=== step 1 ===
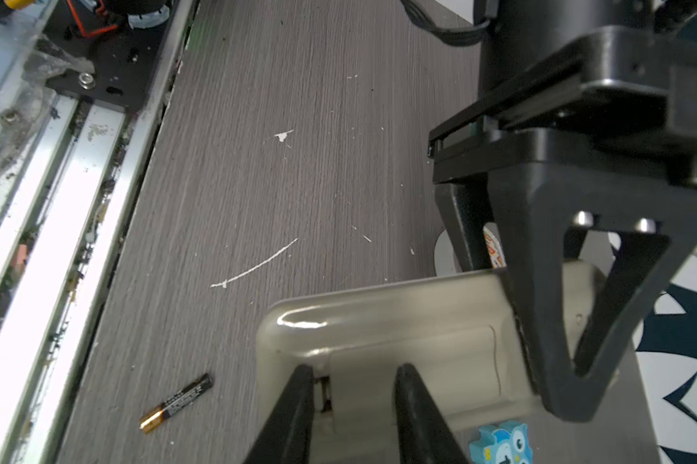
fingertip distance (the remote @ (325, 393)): 11 mm
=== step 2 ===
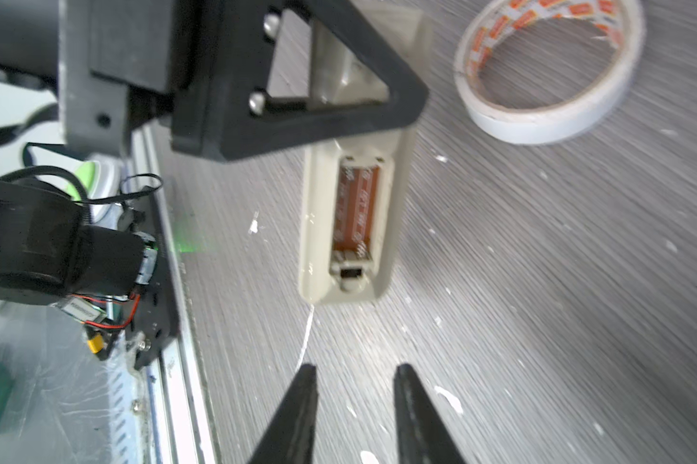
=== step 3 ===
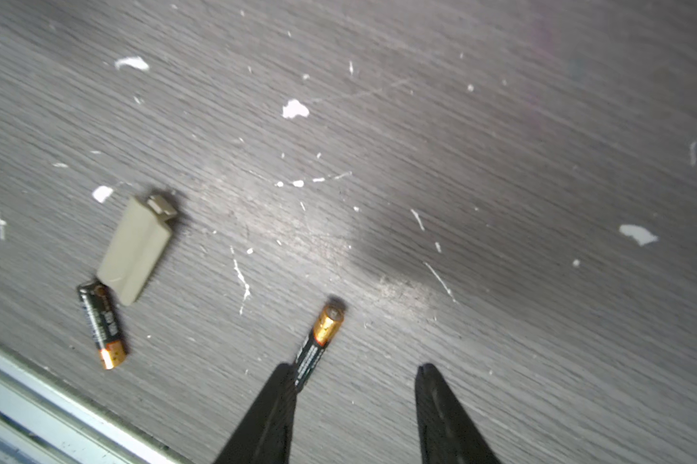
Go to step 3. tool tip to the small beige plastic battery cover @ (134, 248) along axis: 64 mm
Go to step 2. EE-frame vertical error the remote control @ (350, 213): 16 mm up
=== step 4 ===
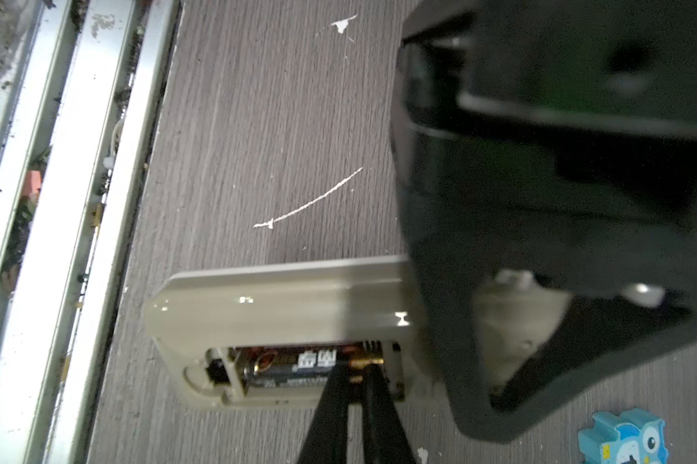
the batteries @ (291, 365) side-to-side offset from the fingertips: 19 mm left
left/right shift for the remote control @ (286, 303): 18 mm left
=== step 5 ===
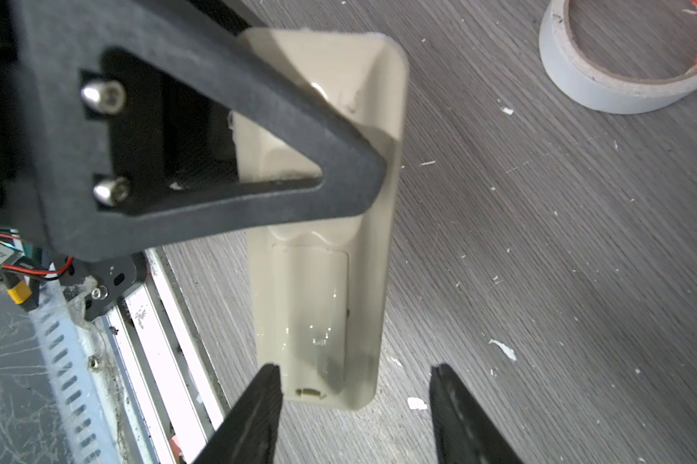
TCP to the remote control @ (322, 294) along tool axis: 15 mm
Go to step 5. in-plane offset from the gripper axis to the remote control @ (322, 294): 10 mm left; 17 mm up
